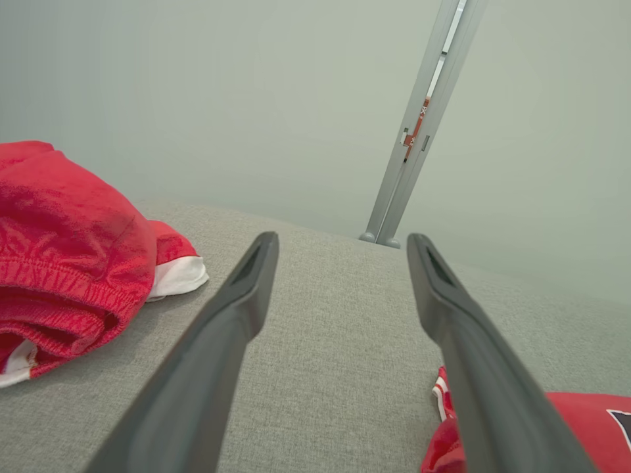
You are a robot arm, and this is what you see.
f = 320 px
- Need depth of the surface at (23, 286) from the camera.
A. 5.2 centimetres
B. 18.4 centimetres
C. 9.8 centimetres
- B
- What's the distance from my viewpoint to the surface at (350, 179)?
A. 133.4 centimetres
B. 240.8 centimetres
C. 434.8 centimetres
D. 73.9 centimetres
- D
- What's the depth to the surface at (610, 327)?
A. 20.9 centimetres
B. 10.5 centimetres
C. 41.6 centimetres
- C
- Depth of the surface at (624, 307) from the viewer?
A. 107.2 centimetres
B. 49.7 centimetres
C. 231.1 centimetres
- B
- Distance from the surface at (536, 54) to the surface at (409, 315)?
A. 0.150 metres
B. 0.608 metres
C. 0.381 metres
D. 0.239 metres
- B
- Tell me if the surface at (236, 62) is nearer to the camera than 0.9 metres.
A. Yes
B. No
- A
